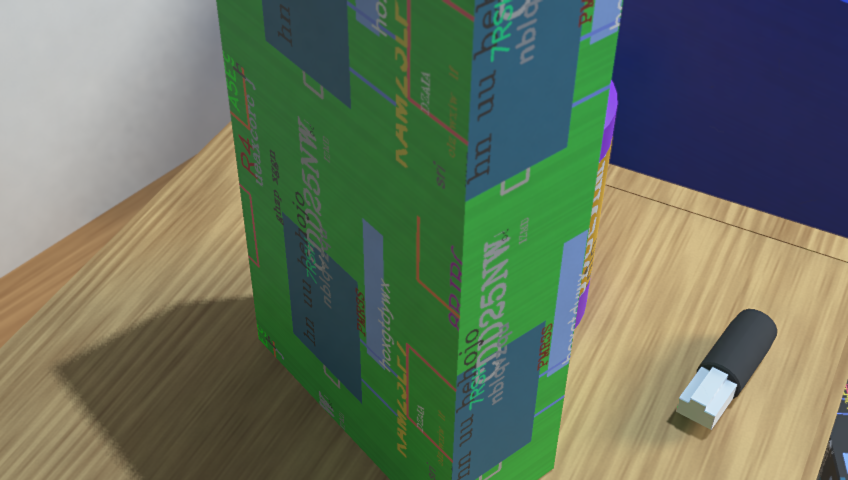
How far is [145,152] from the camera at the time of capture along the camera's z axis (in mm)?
905

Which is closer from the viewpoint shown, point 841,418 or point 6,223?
point 841,418

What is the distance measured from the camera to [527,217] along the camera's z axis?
10.09 inches

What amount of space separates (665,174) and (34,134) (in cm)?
43.0

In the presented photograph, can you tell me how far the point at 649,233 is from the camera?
41.5 centimetres

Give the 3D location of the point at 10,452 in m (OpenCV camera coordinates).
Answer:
(-0.120, 0.062, 0.344)

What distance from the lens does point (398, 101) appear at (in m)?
0.241

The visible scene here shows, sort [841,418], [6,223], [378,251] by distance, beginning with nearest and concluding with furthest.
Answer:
[378,251], [841,418], [6,223]

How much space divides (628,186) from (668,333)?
71mm

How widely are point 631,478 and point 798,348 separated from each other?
78 millimetres

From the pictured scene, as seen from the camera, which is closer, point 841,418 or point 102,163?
point 841,418

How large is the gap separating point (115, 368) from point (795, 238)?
0.764 ft

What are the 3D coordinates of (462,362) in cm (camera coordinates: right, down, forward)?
(0.9, 2.8, 27.3)

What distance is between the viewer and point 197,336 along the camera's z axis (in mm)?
378

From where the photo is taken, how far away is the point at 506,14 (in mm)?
213

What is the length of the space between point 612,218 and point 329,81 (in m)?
0.183

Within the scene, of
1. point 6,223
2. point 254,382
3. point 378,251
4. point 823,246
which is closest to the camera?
point 378,251

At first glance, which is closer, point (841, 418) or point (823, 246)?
point (823, 246)

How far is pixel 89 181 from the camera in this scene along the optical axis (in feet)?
2.865

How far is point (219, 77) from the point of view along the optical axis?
93.1 cm

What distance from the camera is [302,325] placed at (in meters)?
0.340

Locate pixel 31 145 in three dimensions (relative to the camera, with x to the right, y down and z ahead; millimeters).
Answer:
(-269, -65, 814)

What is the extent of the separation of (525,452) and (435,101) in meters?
0.128
